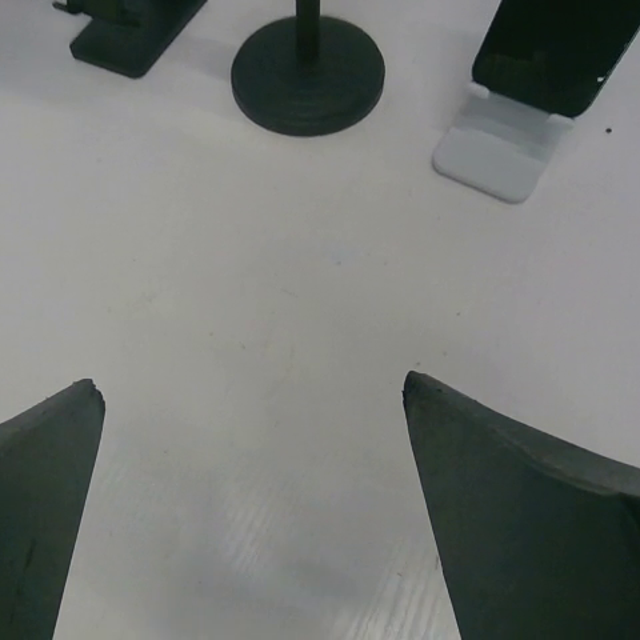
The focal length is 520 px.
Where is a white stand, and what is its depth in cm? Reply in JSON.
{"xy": [500, 143], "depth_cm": 34.7}
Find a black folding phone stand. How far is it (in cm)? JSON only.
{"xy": [307, 74], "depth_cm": 36.7}
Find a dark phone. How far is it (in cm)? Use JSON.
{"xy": [551, 52], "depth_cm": 29.2}
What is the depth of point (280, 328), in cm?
30.4
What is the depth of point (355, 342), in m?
0.298
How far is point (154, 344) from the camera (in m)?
0.304
